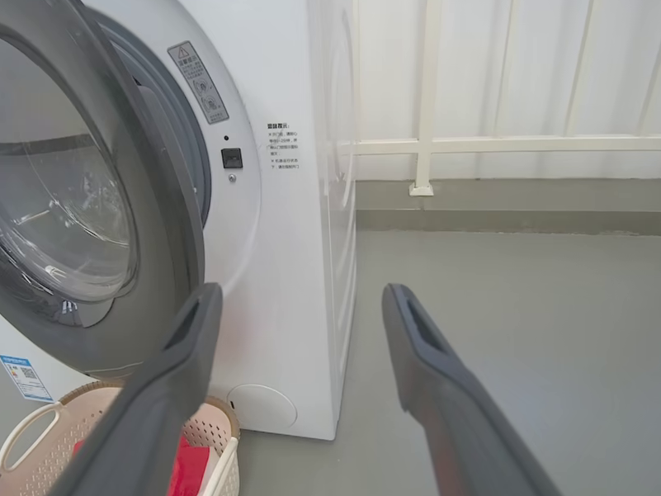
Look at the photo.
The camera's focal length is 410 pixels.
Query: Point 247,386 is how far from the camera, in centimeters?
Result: Approximately 53.4 centimeters.
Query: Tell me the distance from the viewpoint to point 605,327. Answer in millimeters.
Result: Approximately 772 millimeters.
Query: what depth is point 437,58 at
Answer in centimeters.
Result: Approximately 95.5 centimeters.
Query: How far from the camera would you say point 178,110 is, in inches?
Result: Approximately 14.8 inches.
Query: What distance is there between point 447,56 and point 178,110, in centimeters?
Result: Approximately 83.9 centimeters.
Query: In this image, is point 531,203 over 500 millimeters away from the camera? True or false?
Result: True.
